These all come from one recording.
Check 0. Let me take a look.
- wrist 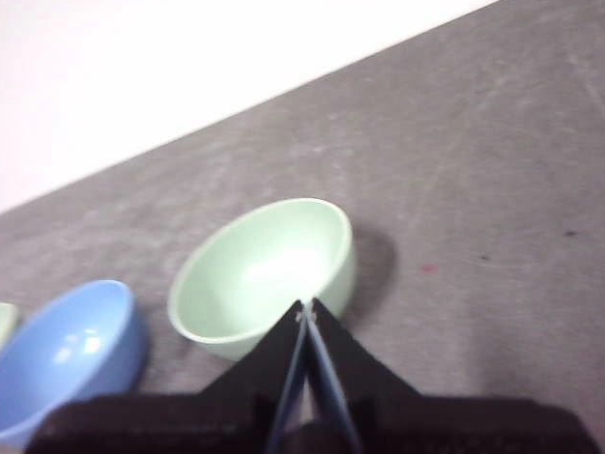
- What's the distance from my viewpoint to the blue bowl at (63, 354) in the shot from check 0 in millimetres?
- 386 mm, roughly.
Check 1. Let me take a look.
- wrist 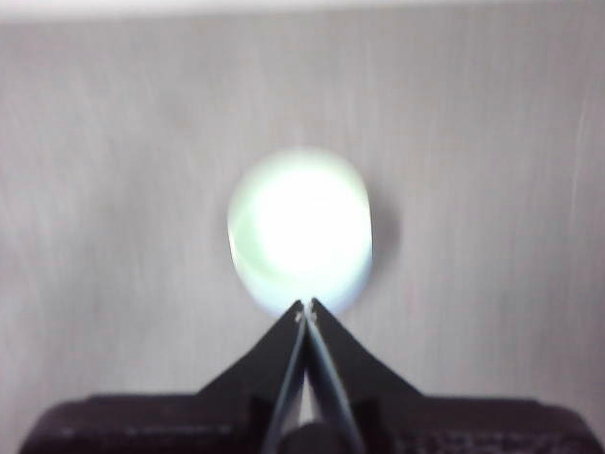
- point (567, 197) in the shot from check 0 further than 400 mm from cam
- no
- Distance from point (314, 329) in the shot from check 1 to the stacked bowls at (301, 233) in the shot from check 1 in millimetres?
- Approximately 359 mm.
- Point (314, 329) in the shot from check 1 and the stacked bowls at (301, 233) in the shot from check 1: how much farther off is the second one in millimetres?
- Estimated 358 mm.
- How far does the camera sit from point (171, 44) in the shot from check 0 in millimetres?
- It's roughly 710 mm from the lens.
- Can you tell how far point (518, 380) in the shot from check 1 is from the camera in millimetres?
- Somewhere near 389 mm.
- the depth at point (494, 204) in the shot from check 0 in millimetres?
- Roughly 323 mm.
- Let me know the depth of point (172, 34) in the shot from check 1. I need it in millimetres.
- About 733 mm from the camera.
